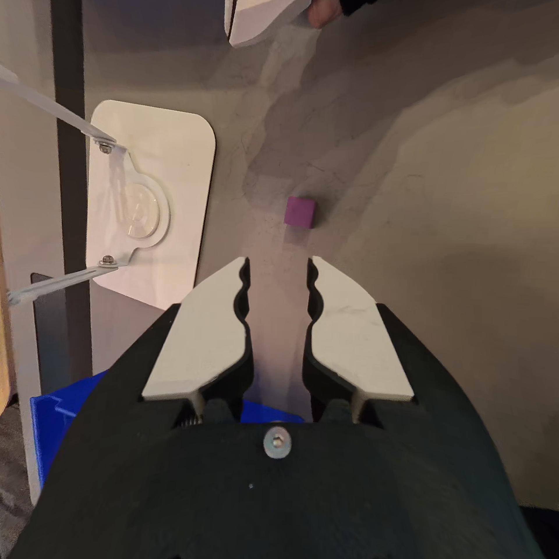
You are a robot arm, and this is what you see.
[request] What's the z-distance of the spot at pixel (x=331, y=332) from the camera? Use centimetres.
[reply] 8.0cm.
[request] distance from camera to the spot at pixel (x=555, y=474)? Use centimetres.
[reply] 21.7cm.
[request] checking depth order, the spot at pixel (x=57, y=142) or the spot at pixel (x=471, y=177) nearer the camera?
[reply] The spot at pixel (x=471, y=177).
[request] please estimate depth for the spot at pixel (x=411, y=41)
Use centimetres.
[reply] 18.8cm.
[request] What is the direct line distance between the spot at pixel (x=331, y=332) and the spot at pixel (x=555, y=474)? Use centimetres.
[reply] 31.8cm.
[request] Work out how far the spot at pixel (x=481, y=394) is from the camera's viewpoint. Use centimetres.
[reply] 22.2cm.
